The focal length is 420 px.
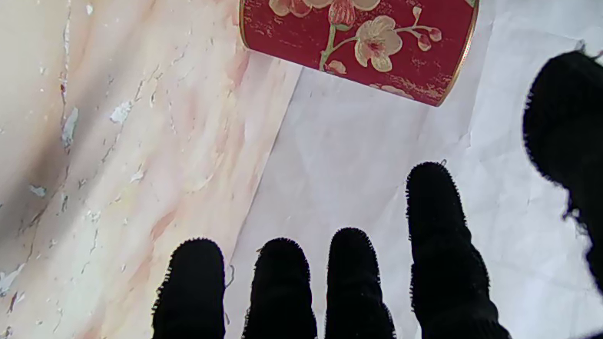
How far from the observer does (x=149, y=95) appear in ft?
0.801

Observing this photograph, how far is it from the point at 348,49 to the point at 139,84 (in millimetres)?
152

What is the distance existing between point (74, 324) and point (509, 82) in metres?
0.603

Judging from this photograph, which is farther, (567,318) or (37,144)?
(567,318)

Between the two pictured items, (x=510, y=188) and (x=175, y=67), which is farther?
(x=510, y=188)

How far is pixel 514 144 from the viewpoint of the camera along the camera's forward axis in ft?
1.827

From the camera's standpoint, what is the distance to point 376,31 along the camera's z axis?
304mm

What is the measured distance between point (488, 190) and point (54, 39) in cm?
50.9

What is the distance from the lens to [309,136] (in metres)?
0.613

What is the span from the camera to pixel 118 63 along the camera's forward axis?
0.211 metres

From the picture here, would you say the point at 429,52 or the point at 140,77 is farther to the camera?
the point at 429,52

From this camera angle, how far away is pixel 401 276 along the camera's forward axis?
1.676 ft

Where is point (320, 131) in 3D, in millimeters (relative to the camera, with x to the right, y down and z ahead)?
(30, -55, 614)

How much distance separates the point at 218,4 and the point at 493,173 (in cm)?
41.9

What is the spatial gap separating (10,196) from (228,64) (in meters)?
0.210

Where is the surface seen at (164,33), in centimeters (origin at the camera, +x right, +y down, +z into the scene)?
(-7.6, -7.6, 24.3)

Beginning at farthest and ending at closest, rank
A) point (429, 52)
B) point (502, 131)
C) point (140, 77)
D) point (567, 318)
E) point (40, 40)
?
point (502, 131)
point (567, 318)
point (429, 52)
point (140, 77)
point (40, 40)

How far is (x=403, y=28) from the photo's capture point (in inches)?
11.84

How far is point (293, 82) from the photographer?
2.048ft

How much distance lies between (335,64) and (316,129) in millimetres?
294

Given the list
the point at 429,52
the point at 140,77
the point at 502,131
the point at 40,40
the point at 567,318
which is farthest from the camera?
the point at 502,131

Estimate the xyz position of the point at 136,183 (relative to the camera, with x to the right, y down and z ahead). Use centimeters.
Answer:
(-9.5, 0.8, 25.6)

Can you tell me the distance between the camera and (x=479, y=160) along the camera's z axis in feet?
1.827
